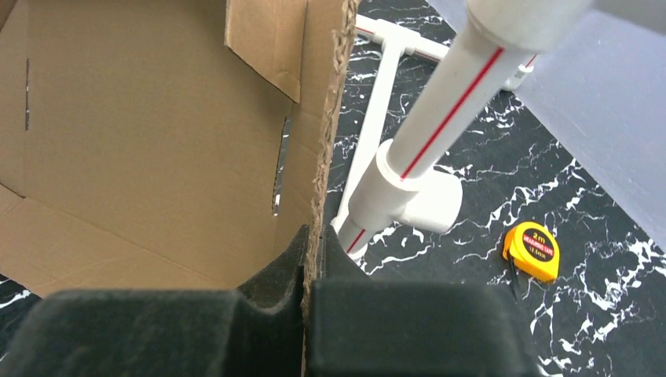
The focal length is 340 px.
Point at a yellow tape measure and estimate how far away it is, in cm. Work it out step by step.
Position in the image: (530, 243)
Edges: (507, 234), (558, 262)
Span in the image = √((558 − 507)² + (262 − 234)²) = 58 px
True span ≈ 6.1 cm
Depth = focal length × true span ÷ span in the image = 340 × 6.1 ÷ 58 = 35.8 cm
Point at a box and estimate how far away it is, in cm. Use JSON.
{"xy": [167, 82], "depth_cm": 20.6}
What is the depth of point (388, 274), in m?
0.342
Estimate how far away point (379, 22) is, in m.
0.511
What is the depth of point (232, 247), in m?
0.220
